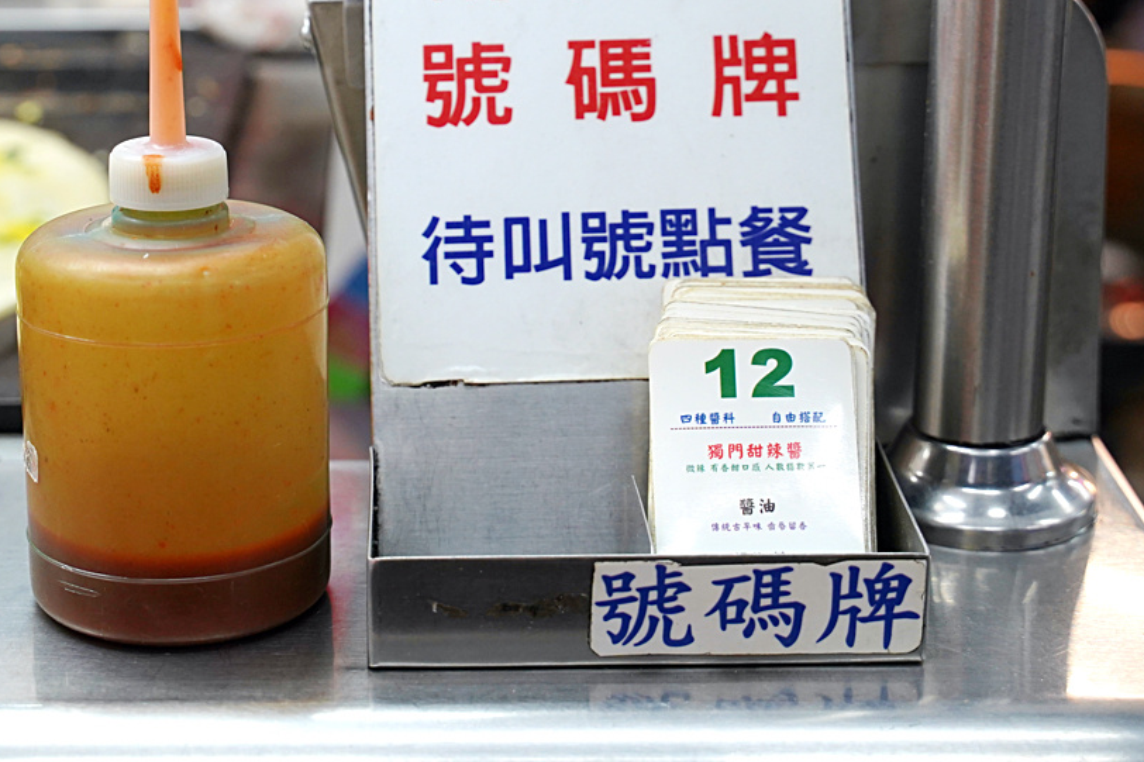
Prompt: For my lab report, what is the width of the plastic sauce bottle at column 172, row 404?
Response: Looks like 93 mm.

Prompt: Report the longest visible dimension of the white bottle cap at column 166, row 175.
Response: Probably 36 mm.

